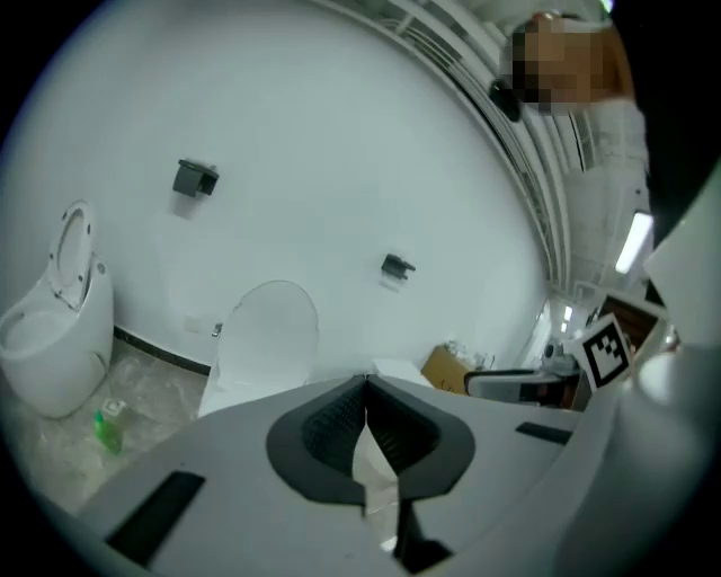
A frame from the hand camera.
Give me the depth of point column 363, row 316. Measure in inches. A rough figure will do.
About 41 inches
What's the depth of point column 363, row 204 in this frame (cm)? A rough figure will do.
About 84 centimeters
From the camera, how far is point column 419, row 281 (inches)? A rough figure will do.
About 45 inches
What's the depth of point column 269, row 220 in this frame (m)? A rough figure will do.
About 0.70 meters
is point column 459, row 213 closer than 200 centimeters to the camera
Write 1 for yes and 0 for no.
1
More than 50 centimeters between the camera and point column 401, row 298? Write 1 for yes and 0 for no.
1
